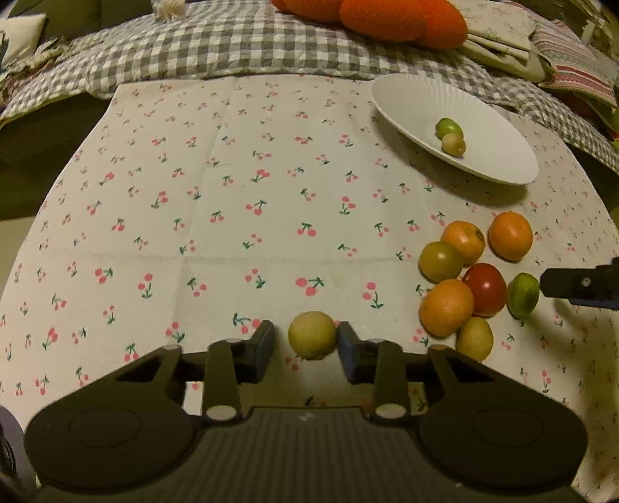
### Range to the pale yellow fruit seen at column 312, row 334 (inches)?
It's about 5.7 inches away.

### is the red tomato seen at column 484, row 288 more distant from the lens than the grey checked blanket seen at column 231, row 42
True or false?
false

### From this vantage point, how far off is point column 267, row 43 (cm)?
I'd estimate 32.7 centimeters.

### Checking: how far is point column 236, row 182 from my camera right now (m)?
Maybe 0.234 meters.

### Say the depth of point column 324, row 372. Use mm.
I'd estimate 160 millimeters.

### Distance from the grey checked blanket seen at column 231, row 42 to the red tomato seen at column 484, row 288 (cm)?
It comes to 43.4 centimeters.

